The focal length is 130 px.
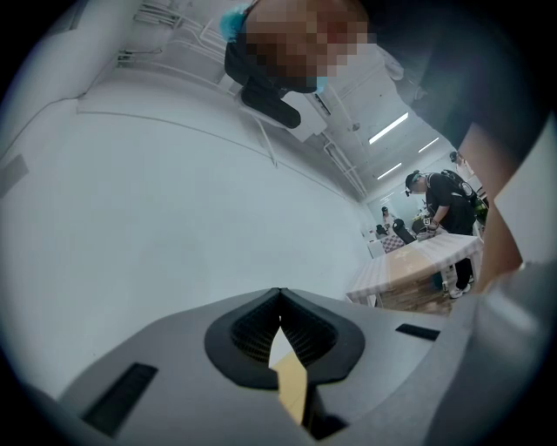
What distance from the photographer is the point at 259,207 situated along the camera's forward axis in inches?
31.88

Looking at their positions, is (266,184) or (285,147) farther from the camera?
(285,147)

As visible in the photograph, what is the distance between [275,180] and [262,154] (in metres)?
0.33

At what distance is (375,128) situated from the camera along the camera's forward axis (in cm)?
255.5

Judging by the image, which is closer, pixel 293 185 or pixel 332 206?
pixel 293 185

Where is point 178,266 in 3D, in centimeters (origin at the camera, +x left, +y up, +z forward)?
(34.8, -14.8, 37.9)

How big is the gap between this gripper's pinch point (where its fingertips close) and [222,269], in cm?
45.9

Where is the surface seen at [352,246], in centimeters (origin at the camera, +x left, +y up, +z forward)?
(-108.9, -33.8, 180.0)

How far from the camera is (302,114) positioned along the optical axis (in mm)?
1531

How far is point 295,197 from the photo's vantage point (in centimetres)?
121.9

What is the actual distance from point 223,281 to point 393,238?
379.1cm

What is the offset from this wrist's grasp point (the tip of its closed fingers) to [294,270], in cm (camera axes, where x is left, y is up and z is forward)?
(-8.5, -22.8, 64.6)

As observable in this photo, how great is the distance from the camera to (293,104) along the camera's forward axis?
1366 mm

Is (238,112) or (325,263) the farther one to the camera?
(238,112)

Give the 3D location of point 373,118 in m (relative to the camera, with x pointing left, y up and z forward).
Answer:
(-2.302, 2.547, 2.264)

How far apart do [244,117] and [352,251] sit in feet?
7.71

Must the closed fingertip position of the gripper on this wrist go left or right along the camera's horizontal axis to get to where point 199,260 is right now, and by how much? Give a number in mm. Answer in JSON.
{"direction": "left", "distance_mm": 306}

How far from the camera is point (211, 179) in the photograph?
64.4cm

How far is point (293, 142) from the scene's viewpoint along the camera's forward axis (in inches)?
94.16

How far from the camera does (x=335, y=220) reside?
1743 millimetres

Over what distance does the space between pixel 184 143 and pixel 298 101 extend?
5.132 ft

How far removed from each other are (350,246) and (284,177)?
1331 millimetres

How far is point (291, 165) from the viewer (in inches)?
63.51

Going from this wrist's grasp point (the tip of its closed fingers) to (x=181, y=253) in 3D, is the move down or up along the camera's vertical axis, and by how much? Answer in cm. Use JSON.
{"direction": "down", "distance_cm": 5.3}

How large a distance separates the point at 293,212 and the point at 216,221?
0.65 m

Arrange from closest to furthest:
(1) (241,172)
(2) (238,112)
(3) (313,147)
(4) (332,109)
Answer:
(1) (241,172) → (2) (238,112) → (4) (332,109) → (3) (313,147)

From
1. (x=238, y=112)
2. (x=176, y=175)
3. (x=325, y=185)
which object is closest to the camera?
(x=176, y=175)
